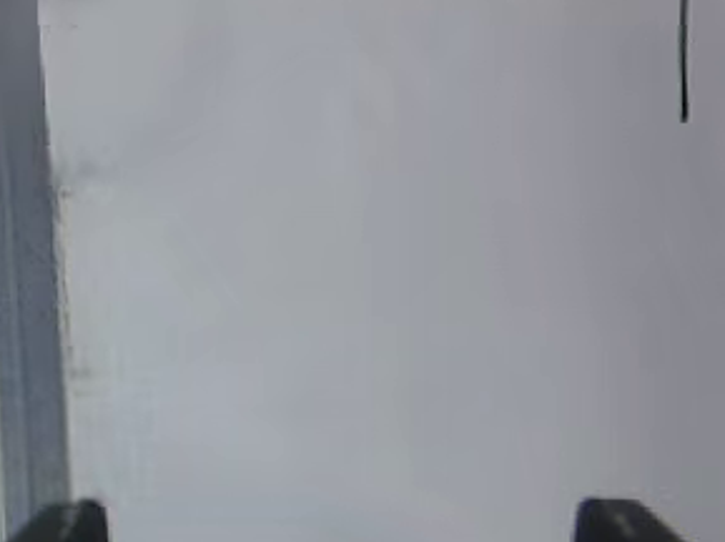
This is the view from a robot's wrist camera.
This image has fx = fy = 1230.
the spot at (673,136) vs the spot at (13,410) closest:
spot at (13,410)
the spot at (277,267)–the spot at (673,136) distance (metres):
0.125
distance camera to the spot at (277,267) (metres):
0.330
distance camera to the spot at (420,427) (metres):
0.332
